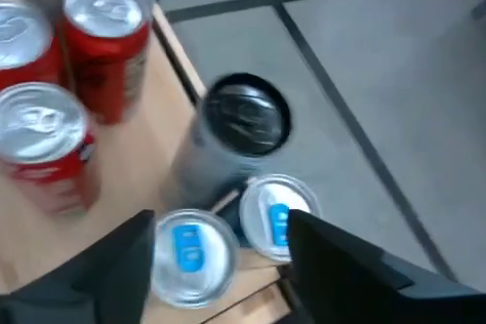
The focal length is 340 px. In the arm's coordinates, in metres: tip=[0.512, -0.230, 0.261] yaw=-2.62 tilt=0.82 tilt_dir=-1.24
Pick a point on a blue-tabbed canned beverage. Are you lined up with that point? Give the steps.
Blue-tabbed canned beverage: pixel (254, 207)
Going straight down, the gripper lands at: (188, 263)
Offset right in the picture ≈ 0.039 m
Offset up in the picture ≈ 0.033 m
Picture right, in the arm's axes = (cos(yaw), sin(yaw)) = (cos(-2.62), sin(-2.62)) = (-0.867, -0.498)
Picture up, in the arm's axes = (-sin(yaw), cos(yaw)) = (0.498, -0.867)
Move = offset right · picture right + offset up · picture up = 0.039 · (-0.867, -0.498) + 0.033 · (0.498, -0.867) = (-0.017, -0.048) m
New position = tip + move = (0.512, -0.230) + (-0.017, -0.048) = (0.495, -0.278) m
Distance to move = √((-0.017)² + (-0.048)²) = 0.051 m
Lined up (within 0.02 m)? 0.051 ≥ 0.02, so no
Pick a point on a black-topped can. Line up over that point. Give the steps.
Black-topped can: pixel (241, 126)
Going straight down, the gripper lands at: (188, 263)
Offset right in the picture ≈ 0.024 m
Offset up in the picture ≈ 0.073 m
Picture right, in the arm's axes = (cos(yaw), sin(yaw)) = (cos(-2.62), sin(-2.62)) = (-0.867, -0.498)
Picture up, in the arm's axes = (-sin(yaw), cos(yaw)) = (0.498, -0.867)
Move = offset right · picture right + offset up · picture up = 0.024 · (-0.867, -0.498) + 0.073 · (0.498, -0.867) = (0.016, -0.075) m
New position = tip + move = (0.512, -0.230) + (0.016, -0.075) = (0.528, -0.305) m
Distance to move = √(0.016² + (-0.075)²) = 0.077 m
Lined up before the move (within 0.02 m)? 0.077 ≥ 0.02, so no
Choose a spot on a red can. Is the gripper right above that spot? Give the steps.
Red can: pixel (107, 23)
Going straight down, the gripper lands at: (188, 263)
Offset right in the picture ≈ -0.059 m
Offset up in the picture ≈ 0.160 m
Picture right, in the arm's axes = (cos(yaw), sin(yaw)) = (cos(-2.62), sin(-2.62)) = (-0.867, -0.498)
Picture up, in the arm's axes = (-sin(yaw), cos(yaw)) = (0.498, -0.867)
Move = offset right · picture right + offset up · picture up = -0.059 · (-0.867, -0.498) + 0.160 · (0.498, -0.867) = (0.131, -0.109) m
New position = tip + move = (0.512, -0.230) + (0.131, -0.109) = (0.643, -0.339) m
Distance to move = √(0.131² + (-0.109)²) = 0.170 m
Lined up (within 0.02 m)? 0.170 ≥ 0.02, so no
